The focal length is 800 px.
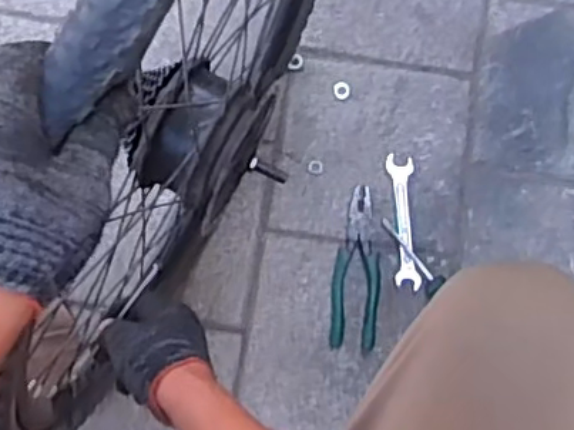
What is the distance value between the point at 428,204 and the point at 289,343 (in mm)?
254

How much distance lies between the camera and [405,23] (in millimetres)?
1081

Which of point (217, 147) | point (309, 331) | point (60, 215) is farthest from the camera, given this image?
point (309, 331)

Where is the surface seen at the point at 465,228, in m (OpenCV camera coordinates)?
(0.230, 0.017, 1.023)

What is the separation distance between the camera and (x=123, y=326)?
714 mm

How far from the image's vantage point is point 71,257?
389 mm

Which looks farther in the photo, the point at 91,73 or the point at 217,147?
the point at 217,147

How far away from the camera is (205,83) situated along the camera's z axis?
0.70m

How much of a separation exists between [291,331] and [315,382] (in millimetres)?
69

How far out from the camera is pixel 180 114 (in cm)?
67.8

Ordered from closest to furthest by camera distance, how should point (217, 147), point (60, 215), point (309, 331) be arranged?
point (60, 215) → point (217, 147) → point (309, 331)

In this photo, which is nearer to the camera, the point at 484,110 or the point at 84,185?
the point at 84,185

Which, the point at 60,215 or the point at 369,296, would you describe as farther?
the point at 369,296

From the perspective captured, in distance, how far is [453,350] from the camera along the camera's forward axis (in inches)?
19.95

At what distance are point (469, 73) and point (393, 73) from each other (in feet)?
0.33

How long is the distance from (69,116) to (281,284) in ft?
2.04

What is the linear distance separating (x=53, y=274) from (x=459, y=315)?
0.26 metres

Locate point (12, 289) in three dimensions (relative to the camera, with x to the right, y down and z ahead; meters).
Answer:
(-0.126, 0.034, 0.370)

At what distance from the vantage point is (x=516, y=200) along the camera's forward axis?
1029 millimetres

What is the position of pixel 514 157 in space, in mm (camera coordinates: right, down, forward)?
(299, -76, 1040)

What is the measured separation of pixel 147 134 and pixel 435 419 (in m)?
0.33

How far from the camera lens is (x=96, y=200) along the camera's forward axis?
39.8 centimetres

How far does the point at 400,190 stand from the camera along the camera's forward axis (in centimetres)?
103.3
